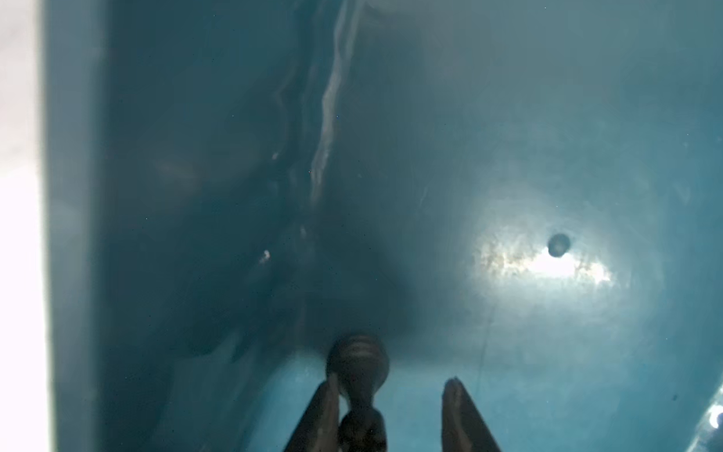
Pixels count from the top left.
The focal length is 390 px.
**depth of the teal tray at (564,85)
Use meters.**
0.090 m

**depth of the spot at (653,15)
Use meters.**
0.083 m

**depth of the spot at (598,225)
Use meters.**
0.103 m

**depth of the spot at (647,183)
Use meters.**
0.097 m

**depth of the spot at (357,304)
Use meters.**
0.115 m

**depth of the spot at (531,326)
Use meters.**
0.115 m

